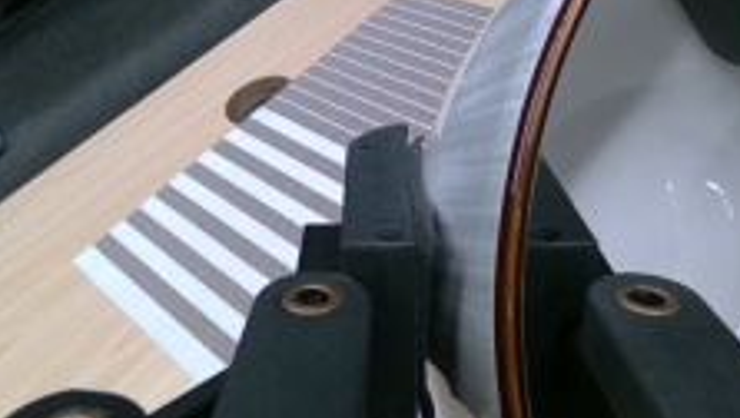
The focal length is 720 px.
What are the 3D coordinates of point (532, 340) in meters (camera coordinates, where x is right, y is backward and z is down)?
(0.017, -0.075, 0.013)

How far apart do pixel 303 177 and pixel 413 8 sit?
0.169m

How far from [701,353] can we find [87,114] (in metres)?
1.774

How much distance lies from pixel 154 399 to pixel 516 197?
31.0 cm

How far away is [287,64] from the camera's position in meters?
0.498

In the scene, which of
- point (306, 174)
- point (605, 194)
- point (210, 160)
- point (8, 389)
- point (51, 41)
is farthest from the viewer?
point (51, 41)

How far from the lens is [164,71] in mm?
1729

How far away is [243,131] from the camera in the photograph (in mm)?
461

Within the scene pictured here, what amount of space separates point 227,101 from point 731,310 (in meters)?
0.396

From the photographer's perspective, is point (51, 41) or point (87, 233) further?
point (51, 41)

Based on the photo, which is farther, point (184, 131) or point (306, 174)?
point (184, 131)

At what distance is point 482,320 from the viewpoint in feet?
0.228

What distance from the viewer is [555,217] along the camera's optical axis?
0.267 feet

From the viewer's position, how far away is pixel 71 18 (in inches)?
79.48

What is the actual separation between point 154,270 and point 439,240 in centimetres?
34.3

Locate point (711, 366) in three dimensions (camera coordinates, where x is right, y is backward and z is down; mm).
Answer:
(28, -59, 13)

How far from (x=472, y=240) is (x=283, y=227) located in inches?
12.89

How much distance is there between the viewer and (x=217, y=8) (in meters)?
1.873

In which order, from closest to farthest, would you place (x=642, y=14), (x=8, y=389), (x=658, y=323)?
1. (x=658, y=323)
2. (x=642, y=14)
3. (x=8, y=389)

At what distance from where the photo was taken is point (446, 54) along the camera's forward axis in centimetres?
46.1

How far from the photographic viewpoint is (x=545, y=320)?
7.5 centimetres

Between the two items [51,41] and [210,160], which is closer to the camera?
[210,160]

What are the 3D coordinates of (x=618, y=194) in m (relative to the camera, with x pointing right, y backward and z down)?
(0.048, -0.138, -0.003)
